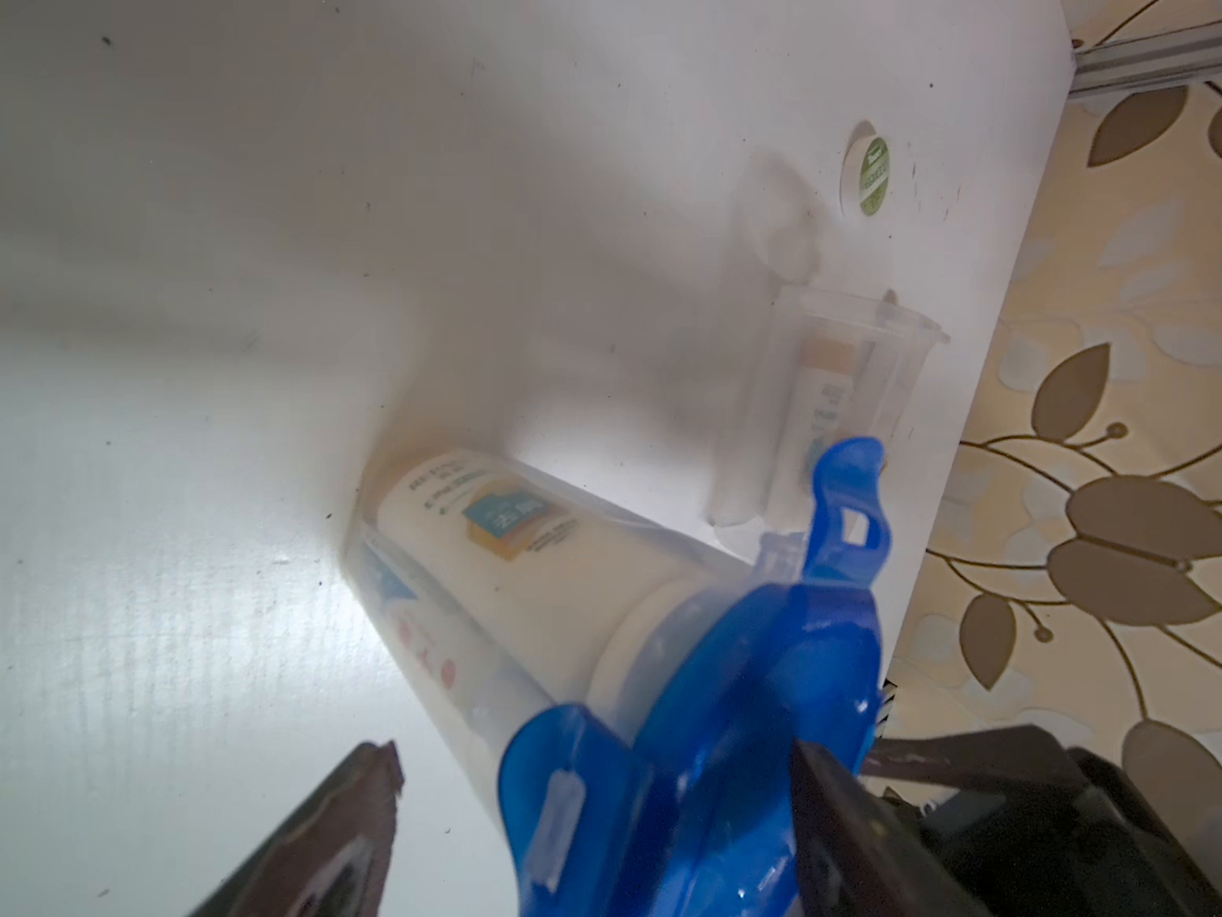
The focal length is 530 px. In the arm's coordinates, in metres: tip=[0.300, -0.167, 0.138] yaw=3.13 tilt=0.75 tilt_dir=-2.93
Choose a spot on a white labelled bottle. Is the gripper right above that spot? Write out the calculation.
White labelled bottle: at (489, 523)
Going straight down, the gripper lands at: (588, 767)
Error right in the image ~ 0.019 m (measured parallel to the ground, though from here the point appears left of the landing spot)
Error up in the image ~ 0.020 m
Image right, in the arm's axes = (cos(yaw), sin(yaw)) = (cos(3.13), sin(3.13)) = (-1.000, 0.012)
Image up, in the arm's axes = (-sin(yaw), cos(yaw)) = (-0.012, -1.000)
Move = error right * image right + error up * image up = 0.019 * (-1.000, 0.012) + 0.020 * (-0.012, -1.000) = (-0.019, -0.020) m
Target = tip + move = (0.300, -0.167) + (-0.019, -0.020) = (0.281, -0.187) m
Length of the move = sqrt((-0.019)**2 + (-0.020)**2) = 0.028 m
Lined up (within 0.02 m)? 0.028 >= 0.02, so no
